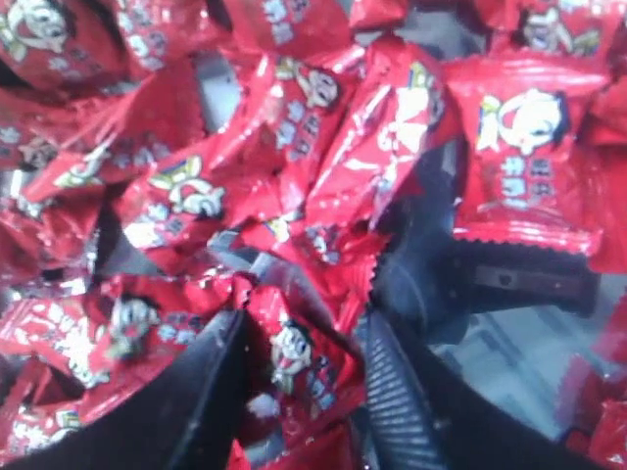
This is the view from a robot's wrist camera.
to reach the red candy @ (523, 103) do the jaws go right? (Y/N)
Y
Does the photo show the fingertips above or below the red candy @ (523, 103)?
below
